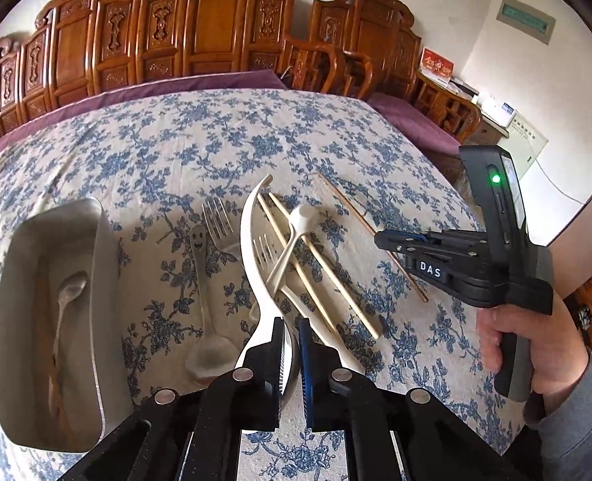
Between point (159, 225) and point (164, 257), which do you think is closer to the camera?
point (164, 257)

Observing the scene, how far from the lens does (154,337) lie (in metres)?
0.167

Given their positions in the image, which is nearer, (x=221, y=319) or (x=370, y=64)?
(x=221, y=319)

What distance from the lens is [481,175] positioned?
0.404ft

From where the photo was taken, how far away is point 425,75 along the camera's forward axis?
1202 mm

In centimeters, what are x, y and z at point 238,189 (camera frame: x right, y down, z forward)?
(-6.7, -6.1, 28.9)

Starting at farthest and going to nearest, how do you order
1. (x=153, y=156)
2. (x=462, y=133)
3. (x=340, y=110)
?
1. (x=462, y=133)
2. (x=340, y=110)
3. (x=153, y=156)

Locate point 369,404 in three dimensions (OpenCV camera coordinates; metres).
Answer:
(0.020, 0.044, 0.056)

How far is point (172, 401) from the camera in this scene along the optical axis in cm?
5.6

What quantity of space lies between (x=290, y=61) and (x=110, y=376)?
1.176 metres

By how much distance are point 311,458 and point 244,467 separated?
5.0 cm

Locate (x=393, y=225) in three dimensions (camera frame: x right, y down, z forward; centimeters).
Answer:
(12.5, -2.1, 30.8)

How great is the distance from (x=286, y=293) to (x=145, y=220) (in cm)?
16.8

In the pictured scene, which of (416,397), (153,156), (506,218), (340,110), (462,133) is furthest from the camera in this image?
(462,133)

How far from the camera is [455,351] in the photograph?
0.691ft

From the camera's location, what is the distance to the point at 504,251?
4.77 inches

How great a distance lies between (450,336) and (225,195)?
0.297 m

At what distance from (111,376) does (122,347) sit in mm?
43

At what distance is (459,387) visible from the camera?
0.185 metres

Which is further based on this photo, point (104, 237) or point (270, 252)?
point (270, 252)

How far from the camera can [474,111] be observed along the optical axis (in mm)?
895

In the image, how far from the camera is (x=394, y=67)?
113.8 cm

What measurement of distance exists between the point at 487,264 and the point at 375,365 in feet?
0.407
